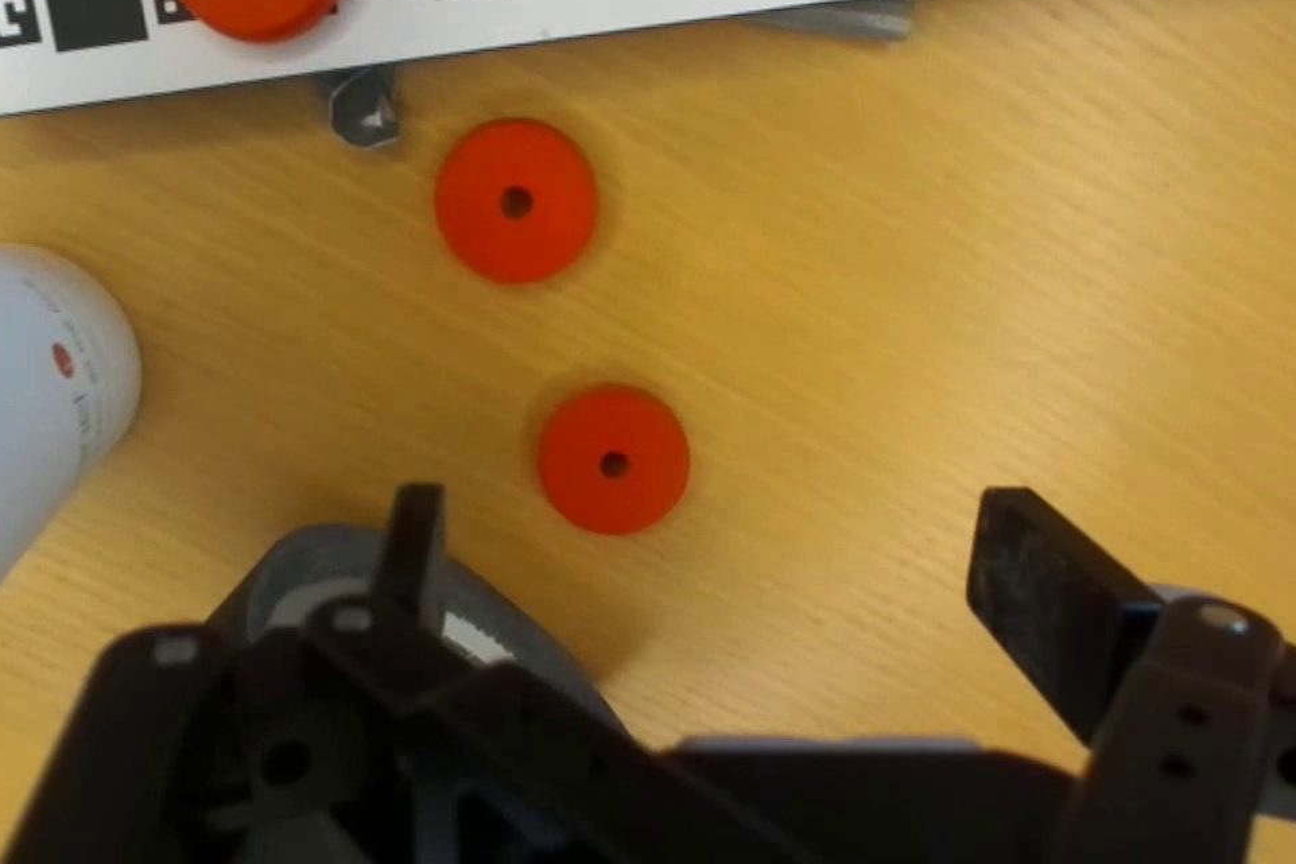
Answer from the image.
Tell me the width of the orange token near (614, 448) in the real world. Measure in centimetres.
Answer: I'd say 3.7 centimetres.
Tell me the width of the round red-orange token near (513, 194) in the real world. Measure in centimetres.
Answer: I'd say 3.6 centimetres.
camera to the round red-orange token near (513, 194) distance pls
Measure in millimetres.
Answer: 224 millimetres, roughly.
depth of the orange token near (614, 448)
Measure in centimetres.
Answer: I'd estimate 23.8 centimetres.
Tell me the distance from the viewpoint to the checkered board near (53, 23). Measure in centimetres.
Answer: Around 20.4 centimetres.
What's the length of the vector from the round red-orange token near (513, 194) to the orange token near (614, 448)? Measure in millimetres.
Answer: Roughly 65 millimetres.
